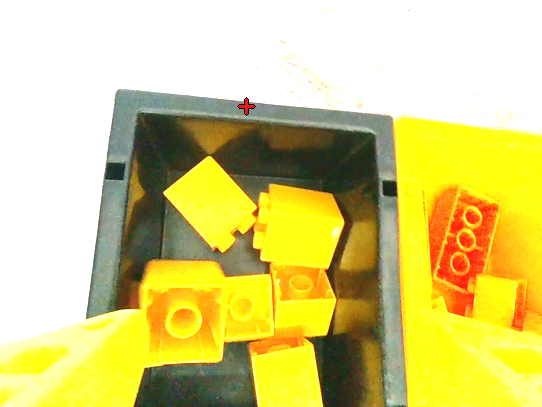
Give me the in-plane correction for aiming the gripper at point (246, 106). left by 1.4 centimeters; up by 4.8 centimeters
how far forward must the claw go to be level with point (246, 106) 7.5 centimeters
